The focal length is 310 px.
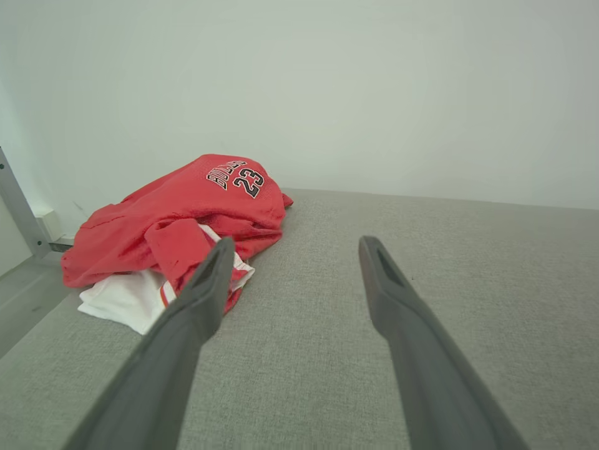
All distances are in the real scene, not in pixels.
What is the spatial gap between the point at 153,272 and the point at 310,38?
50.6cm

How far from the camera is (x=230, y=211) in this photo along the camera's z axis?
32.4 centimetres

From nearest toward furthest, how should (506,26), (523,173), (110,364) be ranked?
(110,364)
(506,26)
(523,173)

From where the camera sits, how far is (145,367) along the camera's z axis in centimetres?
5.9

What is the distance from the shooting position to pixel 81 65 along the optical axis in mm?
655

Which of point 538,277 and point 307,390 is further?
point 538,277

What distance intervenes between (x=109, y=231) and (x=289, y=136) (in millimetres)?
434

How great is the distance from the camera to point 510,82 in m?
0.54

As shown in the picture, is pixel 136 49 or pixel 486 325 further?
pixel 136 49

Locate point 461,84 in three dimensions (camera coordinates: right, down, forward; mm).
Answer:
(296, -257, 557)

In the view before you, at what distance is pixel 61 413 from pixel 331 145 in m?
0.59

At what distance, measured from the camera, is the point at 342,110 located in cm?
61.2

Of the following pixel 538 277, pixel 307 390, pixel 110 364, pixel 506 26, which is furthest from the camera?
pixel 506 26

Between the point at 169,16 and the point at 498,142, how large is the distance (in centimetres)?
69.0

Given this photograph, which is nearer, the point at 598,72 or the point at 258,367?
the point at 258,367

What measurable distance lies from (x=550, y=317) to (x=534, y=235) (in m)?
0.15

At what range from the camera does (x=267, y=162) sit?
0.69 m

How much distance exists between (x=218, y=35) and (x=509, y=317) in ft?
2.15

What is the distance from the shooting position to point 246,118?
649 millimetres

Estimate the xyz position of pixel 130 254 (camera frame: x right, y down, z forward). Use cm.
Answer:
(-15.8, 2.8, 27.3)

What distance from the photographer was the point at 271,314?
0.27 m

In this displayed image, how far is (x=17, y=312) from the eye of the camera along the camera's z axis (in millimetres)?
721

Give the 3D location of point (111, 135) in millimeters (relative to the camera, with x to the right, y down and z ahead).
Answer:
(-457, -216, 718)
